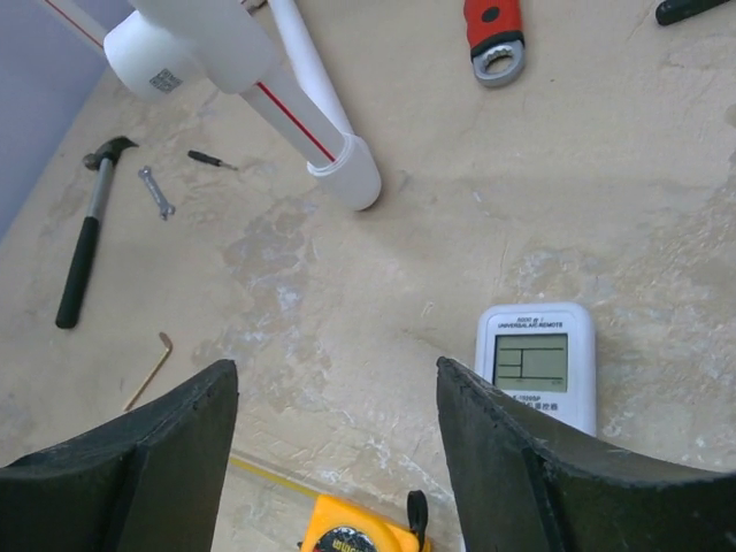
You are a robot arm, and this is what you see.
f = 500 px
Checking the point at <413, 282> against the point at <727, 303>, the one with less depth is the point at <727, 303>.
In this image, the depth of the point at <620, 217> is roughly 24.5 cm.
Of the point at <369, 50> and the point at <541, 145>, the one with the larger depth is the point at <369, 50>.
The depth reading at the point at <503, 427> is 9.0 cm.
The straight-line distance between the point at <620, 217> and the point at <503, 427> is 19.0 cm.
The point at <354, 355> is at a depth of 28.7 cm.
